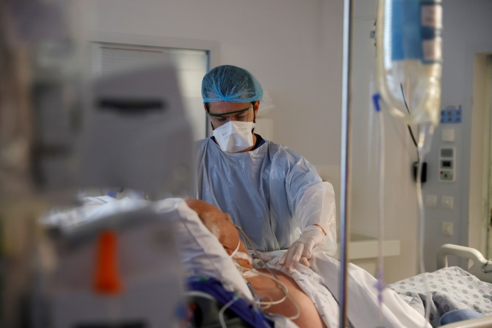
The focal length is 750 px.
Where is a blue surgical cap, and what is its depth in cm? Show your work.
Location: (230, 85)
Edge pixels: (201, 83), (262, 88)
Size in pixels = √((262 − 201)² + (88 − 83)²) = 61 px
True size ≈ 26.3 cm
Distance = focal length × true size / size in pixels = 750 × 26.3 / 61 = 323.4 cm
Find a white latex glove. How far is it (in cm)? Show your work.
Location: (303, 247)
Edge pixels: (285, 265), (321, 229)
Size in pixels = √((321 − 285)² + (265 − 229)²) = 51 px
True size ≈ 17.8 cm
Distance = focal length × true size / size in pixels = 750 × 17.8 / 51 = 261.8 cm
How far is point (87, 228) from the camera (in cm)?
154.0
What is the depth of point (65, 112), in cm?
152.9
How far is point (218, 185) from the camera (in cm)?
328.4
